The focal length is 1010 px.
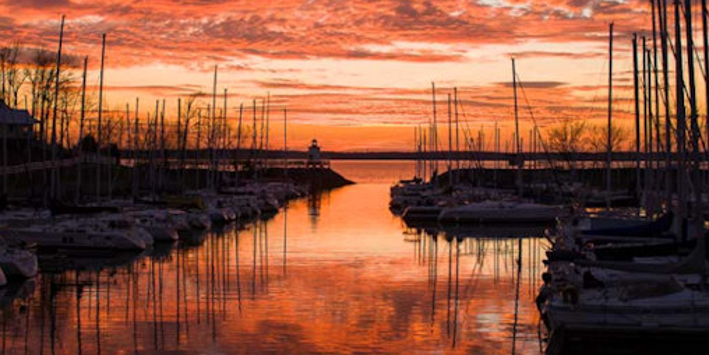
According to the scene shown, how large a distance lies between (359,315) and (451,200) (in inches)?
1844

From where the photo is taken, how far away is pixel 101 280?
3563 centimetres

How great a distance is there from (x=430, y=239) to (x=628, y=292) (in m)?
31.8

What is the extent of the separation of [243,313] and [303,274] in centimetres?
967

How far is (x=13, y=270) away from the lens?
34112 millimetres

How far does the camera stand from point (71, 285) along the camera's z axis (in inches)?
1342

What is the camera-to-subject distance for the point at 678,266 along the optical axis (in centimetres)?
2454

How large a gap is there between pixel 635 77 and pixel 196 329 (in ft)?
98.8

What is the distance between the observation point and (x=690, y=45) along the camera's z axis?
26.7 m

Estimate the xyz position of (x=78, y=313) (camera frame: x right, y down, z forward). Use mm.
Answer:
(-7772, 3838, 28246)

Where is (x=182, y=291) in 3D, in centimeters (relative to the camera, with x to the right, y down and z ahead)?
(-570, 376, 3323)

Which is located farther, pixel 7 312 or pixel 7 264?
pixel 7 264

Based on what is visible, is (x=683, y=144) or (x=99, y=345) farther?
(x=683, y=144)

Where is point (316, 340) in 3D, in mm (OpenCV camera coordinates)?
(-935, 3959, 24562)

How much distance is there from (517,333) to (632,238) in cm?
1112

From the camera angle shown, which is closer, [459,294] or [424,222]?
[459,294]

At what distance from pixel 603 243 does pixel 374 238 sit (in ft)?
68.7

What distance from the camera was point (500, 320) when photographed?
28.0 meters

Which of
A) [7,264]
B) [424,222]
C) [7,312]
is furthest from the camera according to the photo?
[424,222]

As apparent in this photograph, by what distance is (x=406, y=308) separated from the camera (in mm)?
30140

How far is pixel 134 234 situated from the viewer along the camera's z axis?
45.4 meters

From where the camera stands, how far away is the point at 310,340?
24589 millimetres

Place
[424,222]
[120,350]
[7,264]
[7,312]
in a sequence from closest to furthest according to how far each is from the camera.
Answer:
[120,350]
[7,312]
[7,264]
[424,222]
